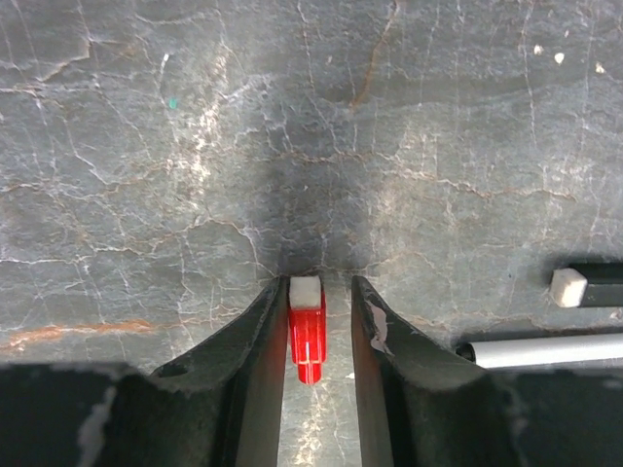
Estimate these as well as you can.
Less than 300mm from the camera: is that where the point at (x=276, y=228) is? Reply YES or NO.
YES.
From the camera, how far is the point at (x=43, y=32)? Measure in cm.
About 11.6cm.
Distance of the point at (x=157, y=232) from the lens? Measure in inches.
About 5.6in.
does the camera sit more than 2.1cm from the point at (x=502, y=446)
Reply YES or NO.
YES.
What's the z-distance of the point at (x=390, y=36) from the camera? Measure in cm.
About 11.8cm.
